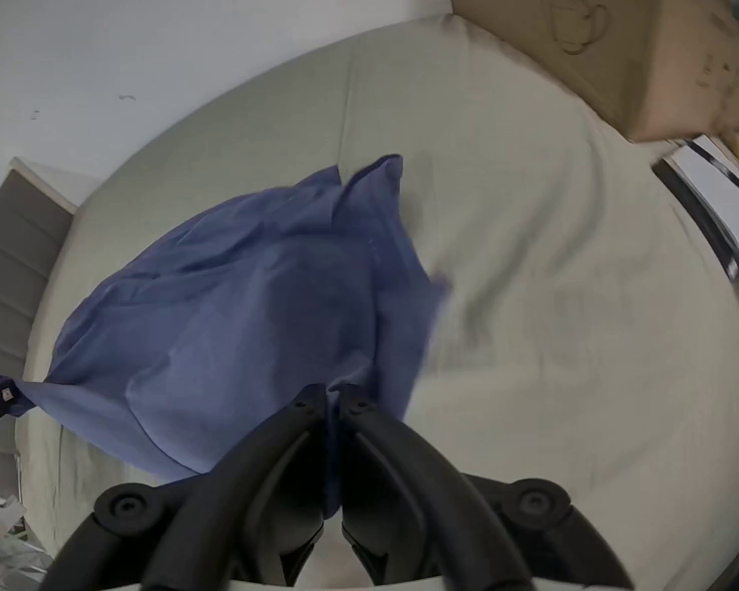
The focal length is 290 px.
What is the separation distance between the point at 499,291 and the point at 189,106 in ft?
2.835

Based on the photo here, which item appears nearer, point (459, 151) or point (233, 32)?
point (459, 151)

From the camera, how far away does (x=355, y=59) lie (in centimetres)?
42.6

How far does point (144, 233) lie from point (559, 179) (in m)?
0.587

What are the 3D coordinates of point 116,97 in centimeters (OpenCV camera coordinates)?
(-69.5, -55.2, 44.2)

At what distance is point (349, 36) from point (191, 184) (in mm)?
539

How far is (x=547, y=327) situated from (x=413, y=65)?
0.437 m

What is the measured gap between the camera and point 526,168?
241 millimetres

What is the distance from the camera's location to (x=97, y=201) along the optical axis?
0.583m

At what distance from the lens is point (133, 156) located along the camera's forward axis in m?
0.608

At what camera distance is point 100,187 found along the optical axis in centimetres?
62.8

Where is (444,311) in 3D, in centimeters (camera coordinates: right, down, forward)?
(5.6, 1.2, 21.2)

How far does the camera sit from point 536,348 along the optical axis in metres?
0.184

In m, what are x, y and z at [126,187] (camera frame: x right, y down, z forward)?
(-0.612, -0.266, 0.507)

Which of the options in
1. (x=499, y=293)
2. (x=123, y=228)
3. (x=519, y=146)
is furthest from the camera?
(x=123, y=228)

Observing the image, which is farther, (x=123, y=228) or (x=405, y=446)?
(x=123, y=228)

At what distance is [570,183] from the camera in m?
0.223

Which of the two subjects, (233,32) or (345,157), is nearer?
(345,157)

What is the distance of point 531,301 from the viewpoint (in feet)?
0.647

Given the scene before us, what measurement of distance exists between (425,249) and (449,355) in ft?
0.294

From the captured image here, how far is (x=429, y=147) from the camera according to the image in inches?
11.00

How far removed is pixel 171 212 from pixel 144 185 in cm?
22.8

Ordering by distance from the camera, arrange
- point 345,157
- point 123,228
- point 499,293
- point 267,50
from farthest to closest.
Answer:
point 267,50 > point 123,228 > point 345,157 > point 499,293
